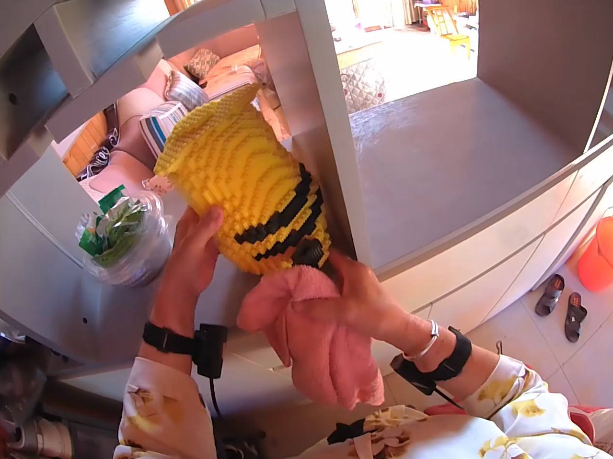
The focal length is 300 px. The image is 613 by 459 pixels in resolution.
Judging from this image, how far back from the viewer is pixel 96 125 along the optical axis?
1352mm

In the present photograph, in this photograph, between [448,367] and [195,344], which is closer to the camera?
[448,367]

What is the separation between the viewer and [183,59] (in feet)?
9.608

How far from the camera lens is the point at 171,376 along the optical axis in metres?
0.272

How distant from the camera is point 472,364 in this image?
265 millimetres

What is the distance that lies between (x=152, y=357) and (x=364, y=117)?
55.7 cm

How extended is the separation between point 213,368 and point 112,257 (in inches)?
8.61

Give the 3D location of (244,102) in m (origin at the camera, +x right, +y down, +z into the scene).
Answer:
(-0.068, -0.135, 0.291)

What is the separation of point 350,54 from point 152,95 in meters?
1.443

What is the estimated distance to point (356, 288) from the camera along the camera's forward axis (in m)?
0.290

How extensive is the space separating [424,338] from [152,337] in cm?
29.5

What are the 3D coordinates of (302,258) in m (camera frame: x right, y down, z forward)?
(-0.005, 0.031, 0.310)

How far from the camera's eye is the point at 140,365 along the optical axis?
0.267 m

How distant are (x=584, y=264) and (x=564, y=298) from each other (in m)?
0.209

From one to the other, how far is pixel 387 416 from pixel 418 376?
0.180m

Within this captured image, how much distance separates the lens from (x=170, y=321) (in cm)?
29.7

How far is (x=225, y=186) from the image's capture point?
28.1 centimetres

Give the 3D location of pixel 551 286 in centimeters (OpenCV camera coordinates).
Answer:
(126.3, 32.9, 112.3)

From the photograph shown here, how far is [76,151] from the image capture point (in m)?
1.125
